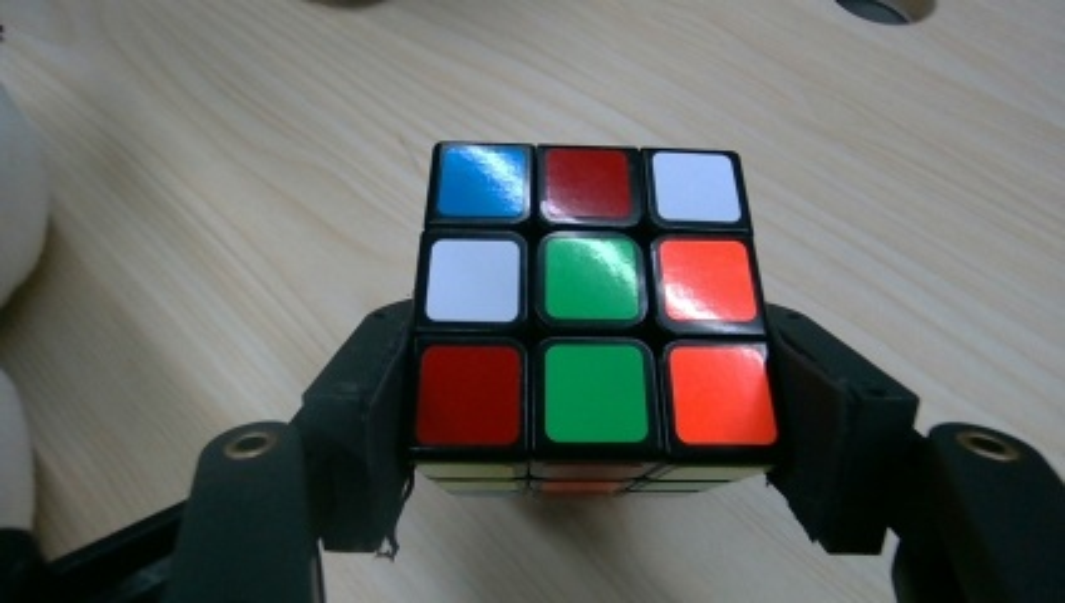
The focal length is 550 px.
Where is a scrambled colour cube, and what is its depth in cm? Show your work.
Position in the image: (591, 295)
Opposite edges: (415, 320), (764, 320)
Span in pixels = 764 - 415 = 349 px
Physical span ~ 4.8 cm
Distance from the camera = focal length * physical span / span in pixels = 550 * 4.8 / 349 = 7.6 cm
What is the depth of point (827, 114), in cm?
22.3
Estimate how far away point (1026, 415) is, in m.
0.163
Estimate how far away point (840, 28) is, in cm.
24.9
